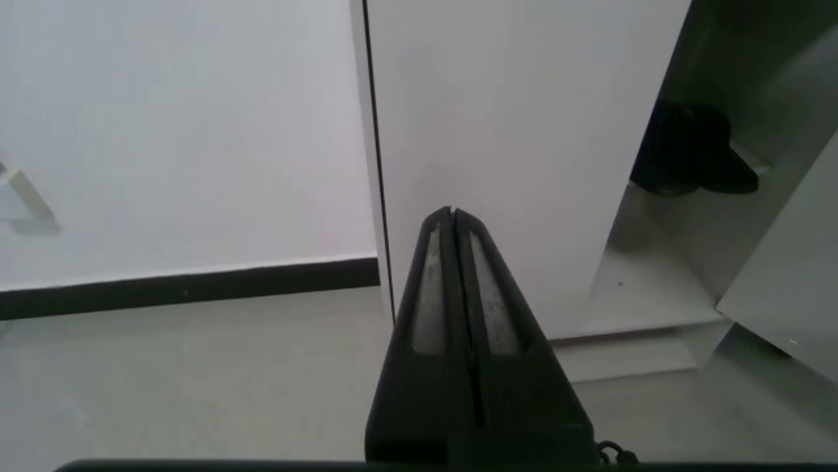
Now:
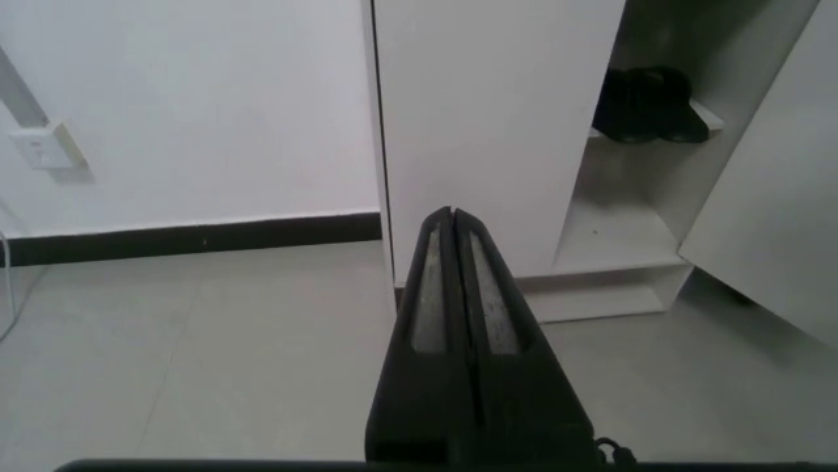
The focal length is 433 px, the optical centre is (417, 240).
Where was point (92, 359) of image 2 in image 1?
[53, 436]
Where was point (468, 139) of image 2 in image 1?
[481, 202]
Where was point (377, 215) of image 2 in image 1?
[375, 260]
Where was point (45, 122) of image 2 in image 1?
[2, 171]
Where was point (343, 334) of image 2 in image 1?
[339, 401]
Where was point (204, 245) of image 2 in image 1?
[186, 296]
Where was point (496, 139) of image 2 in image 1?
[515, 201]
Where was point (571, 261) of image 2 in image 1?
[595, 320]
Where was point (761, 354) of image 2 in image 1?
[814, 421]
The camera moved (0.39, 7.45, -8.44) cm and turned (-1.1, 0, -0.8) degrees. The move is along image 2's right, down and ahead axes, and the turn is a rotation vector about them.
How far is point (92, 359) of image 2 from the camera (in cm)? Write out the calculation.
In image 1: (53, 436)
Lens distortion: small
Corrected for the turn = (53, 436) rotated by (1.1, 0, 0.8) degrees = (53, 421)
Shift in y = 421 - 359 = 62 px
Pixels from centre = 421 - 240 = 181 px
Depth = (focal length × move down - pixels from centre × move ahead) / shift = (433 × 7.45 - 181 × (-8.44)) / 62 = (3225.85 - (-1527.64)) / 62 = 4753.49 / 62 = 76.7 cm
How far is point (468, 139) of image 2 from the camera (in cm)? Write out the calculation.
In image 1: (481, 202)
Lens distortion: small
Corrected for the turn = (481, 202) rotated by (1.1, 0, 0.8) degrees = (482, 195)
Shift in y = 195 - 139 = 56 px
Pixels from centre = 195 - 240 = -45 px
Depth = (focal length × move down - pixels from centre × move ahead) / shift = (433 × 7.45 - (-45) × (-8.44)) / 56 = (3225.85 - 379.8) / 56 = 2846.05 / 56 = 50.8 cm
